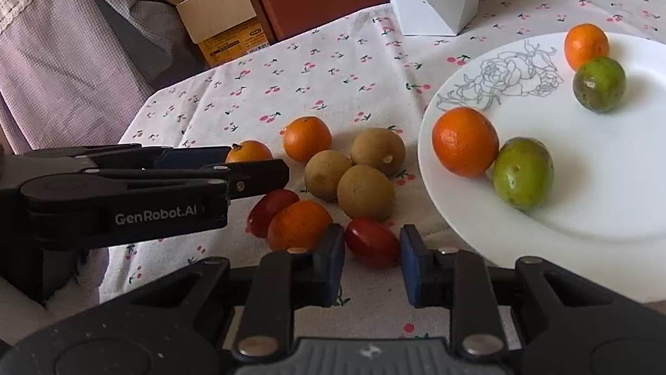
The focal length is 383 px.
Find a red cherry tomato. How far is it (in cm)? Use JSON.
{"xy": [373, 243], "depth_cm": 15.8}
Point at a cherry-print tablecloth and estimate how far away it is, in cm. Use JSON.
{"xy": [324, 87], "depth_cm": 30.8}
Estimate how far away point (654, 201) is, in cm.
13.6
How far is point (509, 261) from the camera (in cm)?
13.1
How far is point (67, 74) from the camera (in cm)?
41.3
